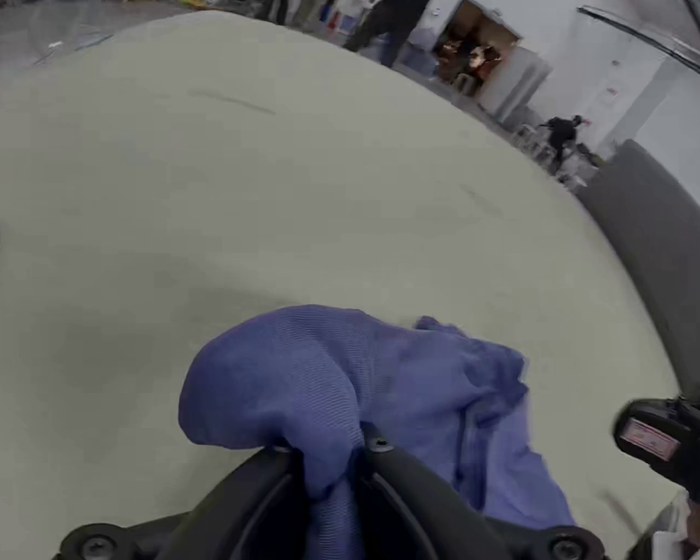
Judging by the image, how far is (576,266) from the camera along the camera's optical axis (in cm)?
63.3

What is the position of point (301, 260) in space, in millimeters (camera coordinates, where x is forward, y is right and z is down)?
(263, -41, -16)

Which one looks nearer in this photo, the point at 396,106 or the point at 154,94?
the point at 154,94

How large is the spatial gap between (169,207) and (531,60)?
7.271m

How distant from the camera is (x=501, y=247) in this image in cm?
45.3

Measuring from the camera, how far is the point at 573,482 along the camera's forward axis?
239 mm

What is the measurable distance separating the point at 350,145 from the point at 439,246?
20.0 cm

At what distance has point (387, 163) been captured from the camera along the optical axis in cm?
44.5

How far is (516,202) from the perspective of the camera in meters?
0.661

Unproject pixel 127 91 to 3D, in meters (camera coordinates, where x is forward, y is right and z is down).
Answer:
(0.311, -0.308, -0.272)

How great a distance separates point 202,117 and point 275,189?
0.162 metres

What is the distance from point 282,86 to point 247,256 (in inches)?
16.34

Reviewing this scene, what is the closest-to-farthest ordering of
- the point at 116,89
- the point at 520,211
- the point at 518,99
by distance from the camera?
the point at 116,89 → the point at 520,211 → the point at 518,99

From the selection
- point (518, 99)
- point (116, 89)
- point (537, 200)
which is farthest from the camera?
point (518, 99)

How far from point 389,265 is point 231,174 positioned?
18.5cm

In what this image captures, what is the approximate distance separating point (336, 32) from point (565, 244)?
20.824 feet

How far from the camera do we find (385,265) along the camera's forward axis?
0.991ft

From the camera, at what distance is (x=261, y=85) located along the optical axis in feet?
1.501

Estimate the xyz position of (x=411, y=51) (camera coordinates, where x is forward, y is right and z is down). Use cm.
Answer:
(483.5, 123.6, -431.8)

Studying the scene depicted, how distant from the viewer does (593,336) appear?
0.460m

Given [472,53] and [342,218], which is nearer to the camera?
[342,218]

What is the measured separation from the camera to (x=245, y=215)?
10.55 inches

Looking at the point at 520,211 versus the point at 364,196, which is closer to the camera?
the point at 364,196
